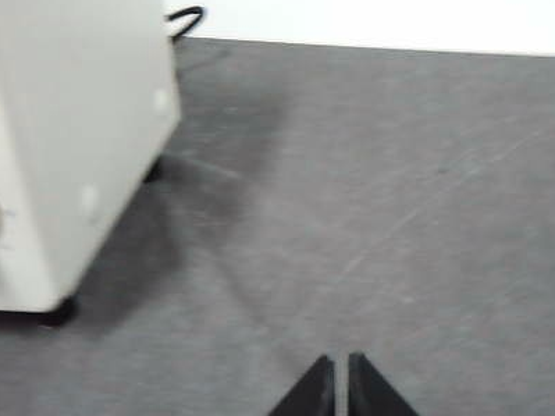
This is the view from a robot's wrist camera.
* **the oven seen at (49, 73) left-right relation to gripper:** Left
* **forward gap from the jaw tips along the gripper's axis to the oven seen at (49, 73):** 14.5 centimetres
* **wrist image vertical delta from the gripper's centerline to the oven seen at (49, 73):** 3.9 centimetres up
